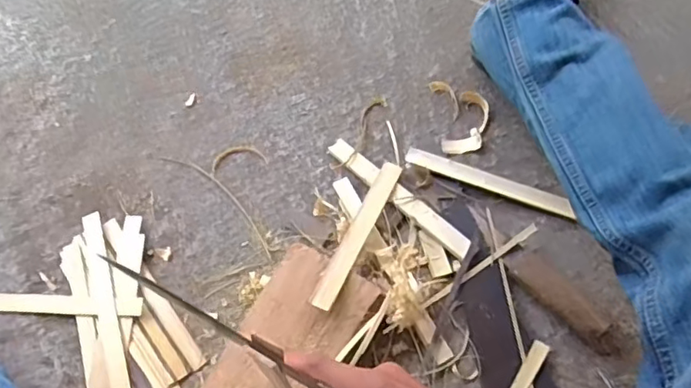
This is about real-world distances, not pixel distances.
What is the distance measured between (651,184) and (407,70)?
1.222 ft

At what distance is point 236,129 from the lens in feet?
2.51

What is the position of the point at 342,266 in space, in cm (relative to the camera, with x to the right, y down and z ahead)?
(-0.3, 7.9, 60.8)

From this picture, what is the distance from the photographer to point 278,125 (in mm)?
764

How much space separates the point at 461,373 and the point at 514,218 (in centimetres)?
20.2

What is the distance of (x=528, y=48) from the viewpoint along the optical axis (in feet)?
2.19

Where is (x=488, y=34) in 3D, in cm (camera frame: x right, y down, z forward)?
(18.0, -20.2, 72.0)

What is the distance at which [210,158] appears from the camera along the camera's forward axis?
2.444ft

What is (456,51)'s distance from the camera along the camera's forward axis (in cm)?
79.4

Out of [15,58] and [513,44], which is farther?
[15,58]

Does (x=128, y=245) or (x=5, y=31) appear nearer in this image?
(x=128, y=245)

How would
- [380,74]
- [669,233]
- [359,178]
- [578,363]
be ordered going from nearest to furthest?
1. [669,233]
2. [578,363]
3. [359,178]
4. [380,74]

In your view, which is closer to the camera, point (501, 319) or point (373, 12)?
point (501, 319)

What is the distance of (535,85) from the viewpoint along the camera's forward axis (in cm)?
65.1

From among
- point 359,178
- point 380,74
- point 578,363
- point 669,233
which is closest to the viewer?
point 669,233

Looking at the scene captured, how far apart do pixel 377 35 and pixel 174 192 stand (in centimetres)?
36.4

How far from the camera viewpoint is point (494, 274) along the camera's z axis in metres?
0.66

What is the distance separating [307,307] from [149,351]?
0.651ft

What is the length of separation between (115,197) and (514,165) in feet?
1.71

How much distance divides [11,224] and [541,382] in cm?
67.3

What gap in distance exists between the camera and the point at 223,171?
73.7 centimetres

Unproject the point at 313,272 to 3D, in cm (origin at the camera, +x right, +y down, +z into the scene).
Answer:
(-3.6, 8.7, 61.9)

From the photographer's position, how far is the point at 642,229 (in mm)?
499
